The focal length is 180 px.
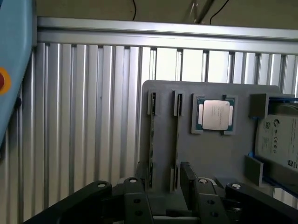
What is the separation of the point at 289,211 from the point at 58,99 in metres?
0.289

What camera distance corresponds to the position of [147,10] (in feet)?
3.532

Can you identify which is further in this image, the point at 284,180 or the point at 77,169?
the point at 77,169

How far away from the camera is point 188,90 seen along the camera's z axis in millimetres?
272

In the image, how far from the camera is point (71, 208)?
80 mm

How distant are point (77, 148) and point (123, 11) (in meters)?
1.035

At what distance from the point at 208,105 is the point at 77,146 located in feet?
0.674

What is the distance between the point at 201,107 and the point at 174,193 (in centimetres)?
13.8

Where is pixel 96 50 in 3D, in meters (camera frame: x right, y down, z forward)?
(-0.078, -0.096, 0.274)

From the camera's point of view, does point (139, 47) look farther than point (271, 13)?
No

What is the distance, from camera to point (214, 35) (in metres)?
0.274

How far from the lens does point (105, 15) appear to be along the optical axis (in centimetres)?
108.2

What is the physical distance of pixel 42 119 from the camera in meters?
0.280

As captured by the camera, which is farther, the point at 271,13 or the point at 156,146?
the point at 271,13

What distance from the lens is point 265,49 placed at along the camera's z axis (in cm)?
27.6

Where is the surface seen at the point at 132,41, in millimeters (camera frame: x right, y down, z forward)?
(-24, -108, 273)

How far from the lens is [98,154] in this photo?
11.17 inches
